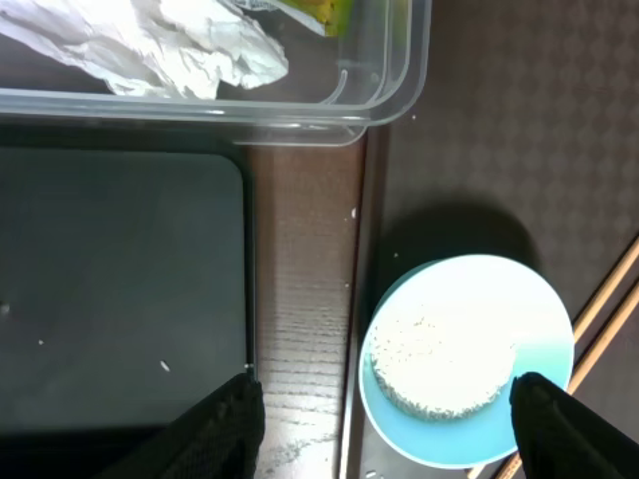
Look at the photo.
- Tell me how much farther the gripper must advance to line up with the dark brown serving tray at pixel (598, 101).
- 21.2 centimeters
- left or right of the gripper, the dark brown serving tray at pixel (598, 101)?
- right
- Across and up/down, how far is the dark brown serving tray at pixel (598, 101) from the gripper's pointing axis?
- right 13.3 centimeters, up 3.2 centimeters
